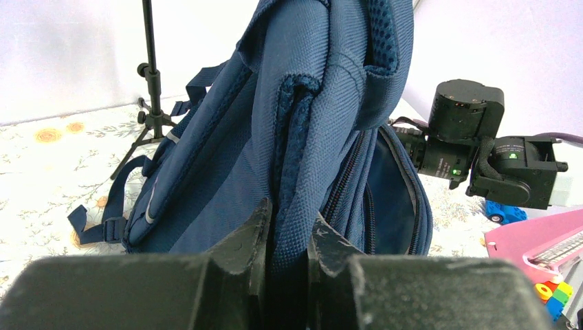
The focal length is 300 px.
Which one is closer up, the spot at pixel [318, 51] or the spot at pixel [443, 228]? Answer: spot at pixel [318, 51]
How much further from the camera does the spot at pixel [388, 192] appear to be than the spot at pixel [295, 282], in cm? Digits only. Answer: 16.6
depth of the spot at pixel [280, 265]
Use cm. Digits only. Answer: 8.7
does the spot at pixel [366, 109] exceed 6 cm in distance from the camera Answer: Yes
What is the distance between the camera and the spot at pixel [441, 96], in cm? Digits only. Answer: 31.4
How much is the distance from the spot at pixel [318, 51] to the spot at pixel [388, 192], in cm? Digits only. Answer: 18.6
